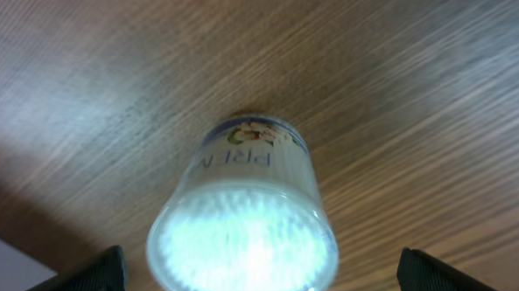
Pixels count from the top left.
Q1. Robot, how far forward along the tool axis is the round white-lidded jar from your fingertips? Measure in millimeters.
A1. roughly 15 millimeters

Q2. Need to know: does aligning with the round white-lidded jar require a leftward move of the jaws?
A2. yes

